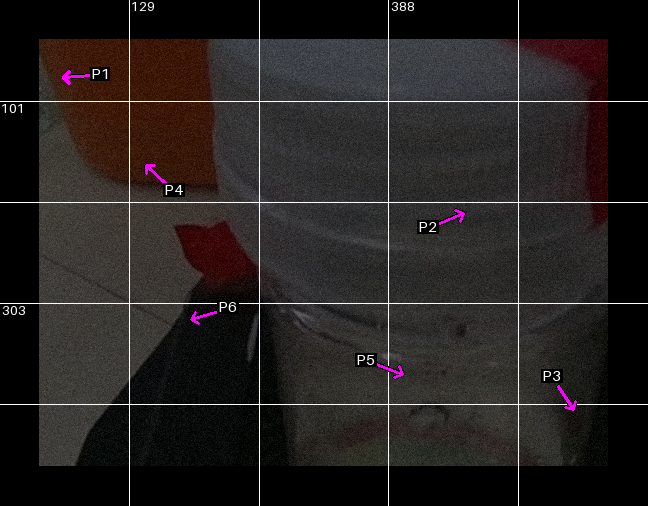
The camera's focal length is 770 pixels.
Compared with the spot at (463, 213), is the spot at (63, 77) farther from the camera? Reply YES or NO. YES.
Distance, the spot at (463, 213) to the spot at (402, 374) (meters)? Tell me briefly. 0.017 metres
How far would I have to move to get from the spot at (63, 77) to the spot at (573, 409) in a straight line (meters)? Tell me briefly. Roughly 0.317 metres.
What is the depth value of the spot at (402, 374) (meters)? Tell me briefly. Depth: 0.065 metres.
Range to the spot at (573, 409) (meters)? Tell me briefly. That's 0.072 metres.
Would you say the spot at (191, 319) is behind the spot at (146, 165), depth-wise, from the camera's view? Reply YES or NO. NO.
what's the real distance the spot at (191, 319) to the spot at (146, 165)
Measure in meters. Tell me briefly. Roughly 0.313 metres.
